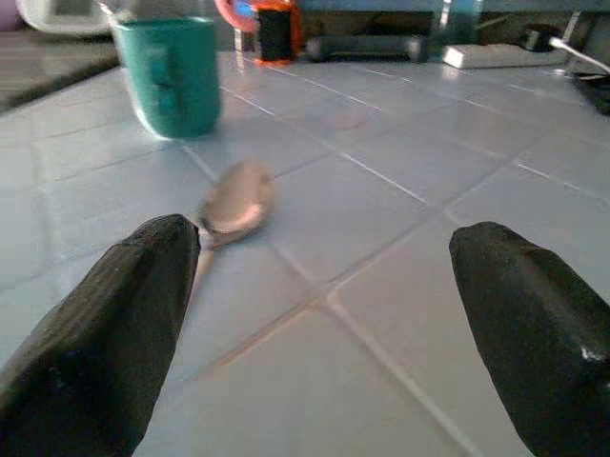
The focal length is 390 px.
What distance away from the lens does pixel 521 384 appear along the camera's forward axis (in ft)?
0.232

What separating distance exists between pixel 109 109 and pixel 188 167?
196 millimetres

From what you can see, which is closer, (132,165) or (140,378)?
(140,378)

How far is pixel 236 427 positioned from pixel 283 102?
1.206 feet

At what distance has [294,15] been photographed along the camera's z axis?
1.905 ft

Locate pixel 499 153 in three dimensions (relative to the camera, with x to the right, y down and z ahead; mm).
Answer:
(163, -56, 319)

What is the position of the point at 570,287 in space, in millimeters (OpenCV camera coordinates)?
(46, 11, 66)

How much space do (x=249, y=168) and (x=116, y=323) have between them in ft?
0.663

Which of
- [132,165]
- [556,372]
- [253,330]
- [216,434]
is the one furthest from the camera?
[132,165]

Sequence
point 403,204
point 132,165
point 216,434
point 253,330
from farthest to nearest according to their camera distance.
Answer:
point 132,165
point 403,204
point 253,330
point 216,434

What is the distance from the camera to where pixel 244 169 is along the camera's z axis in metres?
0.253

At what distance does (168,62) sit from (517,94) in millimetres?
401

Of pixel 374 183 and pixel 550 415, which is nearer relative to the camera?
pixel 550 415

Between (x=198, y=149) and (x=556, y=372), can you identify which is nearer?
(x=556, y=372)

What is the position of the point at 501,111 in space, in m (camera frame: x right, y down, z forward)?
(0.212, -0.117, 0.409)

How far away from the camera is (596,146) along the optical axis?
33.2 cm

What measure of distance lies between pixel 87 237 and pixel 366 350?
0.170 meters

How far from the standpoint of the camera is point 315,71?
55.3cm

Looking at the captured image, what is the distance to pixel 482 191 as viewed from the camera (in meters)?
0.267

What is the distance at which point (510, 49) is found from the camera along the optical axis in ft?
1.894

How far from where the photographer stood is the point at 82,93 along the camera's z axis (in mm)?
480

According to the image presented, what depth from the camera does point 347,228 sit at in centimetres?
23.0

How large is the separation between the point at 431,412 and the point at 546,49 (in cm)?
62.7
